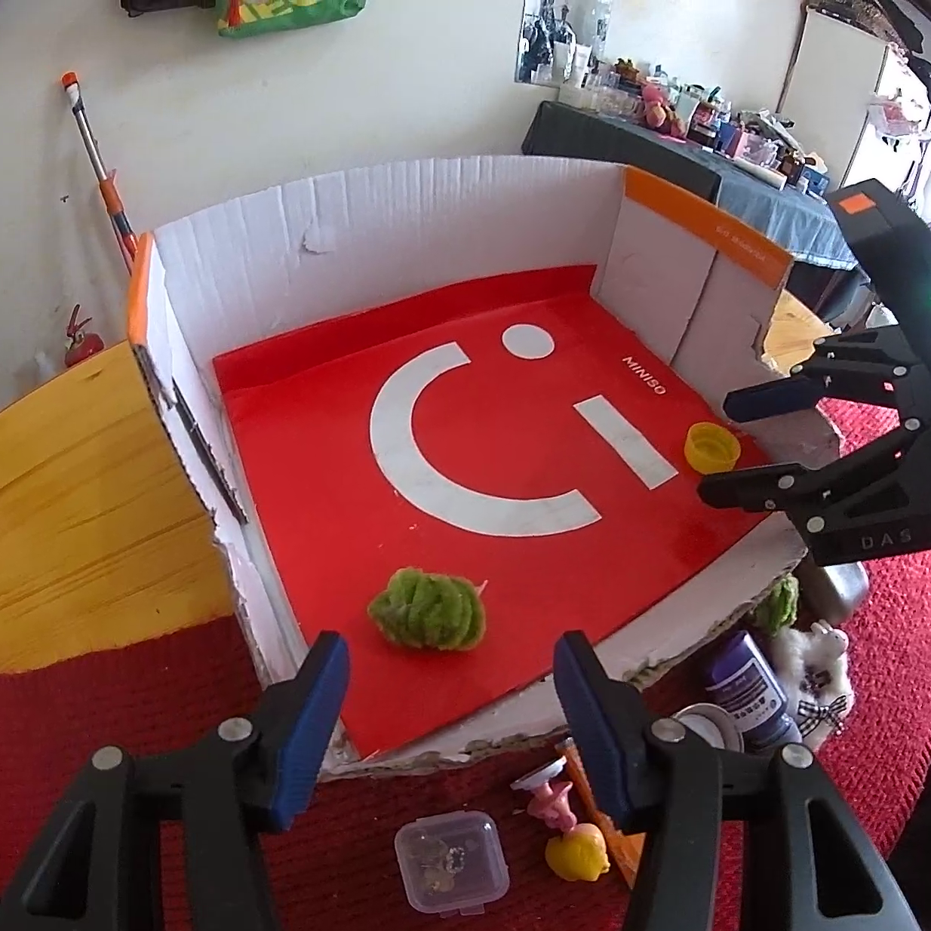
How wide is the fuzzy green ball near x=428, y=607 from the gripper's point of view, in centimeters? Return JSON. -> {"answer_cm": 2.6}
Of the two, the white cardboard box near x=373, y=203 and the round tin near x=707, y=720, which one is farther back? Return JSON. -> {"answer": "white cardboard box"}
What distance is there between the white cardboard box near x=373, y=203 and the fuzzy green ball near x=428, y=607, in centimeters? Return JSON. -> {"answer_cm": 18.8}
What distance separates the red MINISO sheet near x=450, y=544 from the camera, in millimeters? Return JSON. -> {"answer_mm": 186}
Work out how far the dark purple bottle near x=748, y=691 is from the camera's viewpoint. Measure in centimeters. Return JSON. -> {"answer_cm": 13.8}
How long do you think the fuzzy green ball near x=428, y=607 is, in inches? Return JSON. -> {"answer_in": 1.5}
